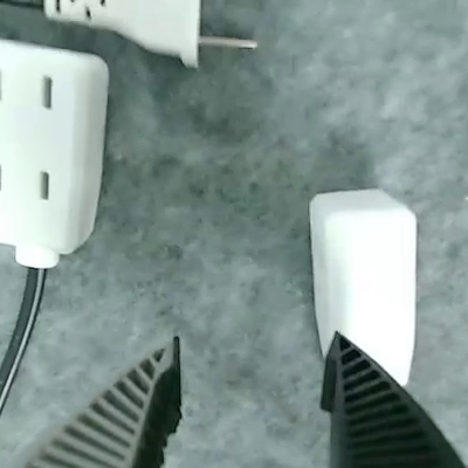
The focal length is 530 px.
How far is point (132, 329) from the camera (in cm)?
14.9
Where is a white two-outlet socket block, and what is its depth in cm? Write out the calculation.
Location: (34, 98)
Edge pixels: (21, 264), (37, 45)
Span in pixels = sqrt((37 - 21)^2 + (264 - 45)^2) = 220 px
Physical span: about 5.2 cm
Depth = focal length * physical span / span in pixels = 530 * 5.2 / 220 = 12.5 cm
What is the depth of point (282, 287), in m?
0.144
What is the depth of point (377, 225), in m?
0.124
